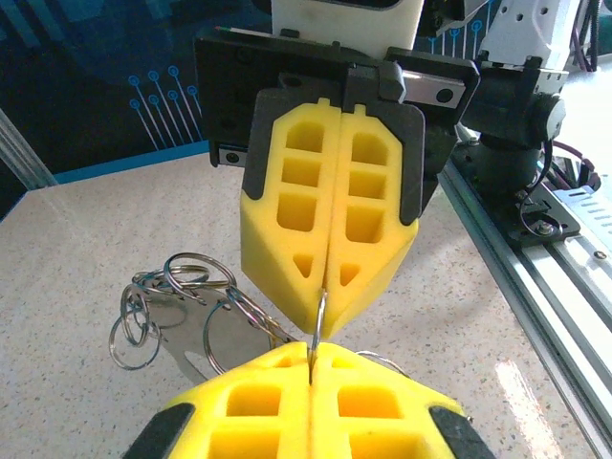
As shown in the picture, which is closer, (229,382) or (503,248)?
(229,382)

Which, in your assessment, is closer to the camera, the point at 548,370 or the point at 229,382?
the point at 229,382

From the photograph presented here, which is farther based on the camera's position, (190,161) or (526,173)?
(190,161)

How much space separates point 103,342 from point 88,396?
5.9 cm

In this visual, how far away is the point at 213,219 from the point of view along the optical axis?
0.513 m

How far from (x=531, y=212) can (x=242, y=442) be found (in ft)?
1.359

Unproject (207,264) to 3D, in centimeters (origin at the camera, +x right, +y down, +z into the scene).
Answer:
(-11.8, 4.3, 44.8)

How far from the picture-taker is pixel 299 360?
81 millimetres

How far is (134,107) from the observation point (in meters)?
0.676

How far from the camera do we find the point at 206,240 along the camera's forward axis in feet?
1.584

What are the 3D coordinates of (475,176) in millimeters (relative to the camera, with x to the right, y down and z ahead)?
(204, -63, 445)

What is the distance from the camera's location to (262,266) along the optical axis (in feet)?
0.336

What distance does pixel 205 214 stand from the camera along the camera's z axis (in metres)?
0.525

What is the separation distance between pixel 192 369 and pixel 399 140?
29.0 cm

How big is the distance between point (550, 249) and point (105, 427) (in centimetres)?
44.4

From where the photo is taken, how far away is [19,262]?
0.533 meters

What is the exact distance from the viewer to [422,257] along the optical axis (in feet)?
1.273
